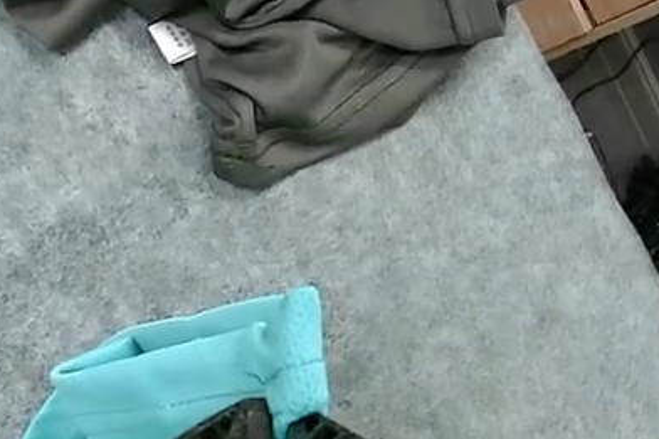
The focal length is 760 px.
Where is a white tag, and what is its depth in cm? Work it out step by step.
Position in the image: (175, 44)
Edge pixels: (162, 21), (186, 59)
Span in pixels = √((186 − 162)² + (59 − 21)²) = 45 px
Physical span ≈ 1.6 cm
Depth = focal length × physical span / span in pixels = 760 × 1.6 / 45 = 27.0 cm
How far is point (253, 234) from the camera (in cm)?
29.5
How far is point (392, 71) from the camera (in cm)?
31.0
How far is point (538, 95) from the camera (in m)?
0.362
